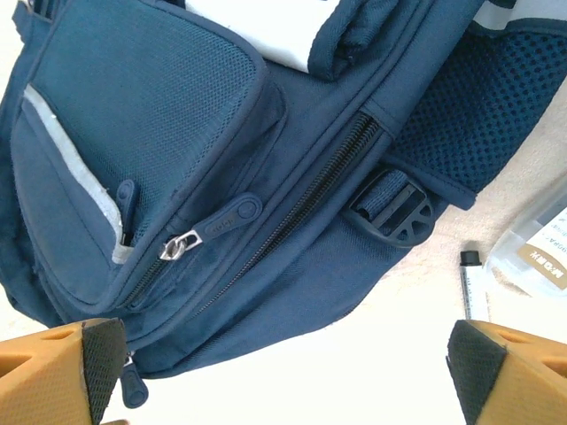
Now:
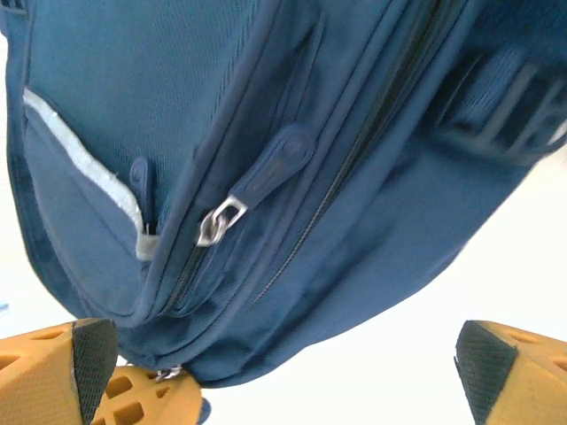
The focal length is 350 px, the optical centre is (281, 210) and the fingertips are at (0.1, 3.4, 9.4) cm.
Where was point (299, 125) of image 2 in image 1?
[253, 194]
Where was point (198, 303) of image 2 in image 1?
[151, 303]
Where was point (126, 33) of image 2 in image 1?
[136, 76]
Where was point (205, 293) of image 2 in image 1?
[157, 296]
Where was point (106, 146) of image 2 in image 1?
[100, 161]
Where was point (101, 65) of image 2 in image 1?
[108, 92]
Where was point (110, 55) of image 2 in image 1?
[118, 87]
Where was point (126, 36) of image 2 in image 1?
[135, 79]
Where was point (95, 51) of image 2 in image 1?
[105, 79]
